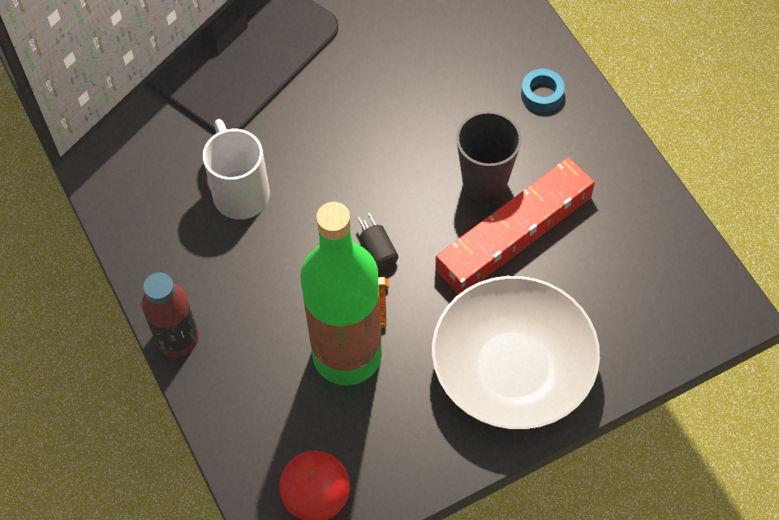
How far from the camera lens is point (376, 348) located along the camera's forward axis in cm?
144.3

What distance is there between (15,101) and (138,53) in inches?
37.83

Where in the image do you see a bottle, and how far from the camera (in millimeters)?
(169, 316), 1415 millimeters

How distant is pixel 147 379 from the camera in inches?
84.20

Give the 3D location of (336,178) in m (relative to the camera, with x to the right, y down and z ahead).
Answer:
(-0.062, -0.096, 1.601)

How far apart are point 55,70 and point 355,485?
1.734 feet

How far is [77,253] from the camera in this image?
224.5 centimetres

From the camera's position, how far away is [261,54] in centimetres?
167.4

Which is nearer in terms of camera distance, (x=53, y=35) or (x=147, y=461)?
(x=53, y=35)

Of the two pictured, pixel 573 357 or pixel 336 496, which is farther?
pixel 573 357

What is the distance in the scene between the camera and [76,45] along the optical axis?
140.5cm

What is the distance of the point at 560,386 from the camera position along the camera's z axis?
57.63 inches

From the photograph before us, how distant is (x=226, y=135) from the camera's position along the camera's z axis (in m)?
1.534

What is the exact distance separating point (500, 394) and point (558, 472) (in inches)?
24.86

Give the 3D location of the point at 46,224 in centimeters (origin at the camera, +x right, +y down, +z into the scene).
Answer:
(-57.0, -5.9, 227.2)

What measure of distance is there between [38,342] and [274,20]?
761mm

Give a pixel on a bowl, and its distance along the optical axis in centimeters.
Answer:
(515,352), 148.9 centimeters

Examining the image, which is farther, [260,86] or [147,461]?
[147,461]

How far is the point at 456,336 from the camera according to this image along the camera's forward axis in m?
1.484
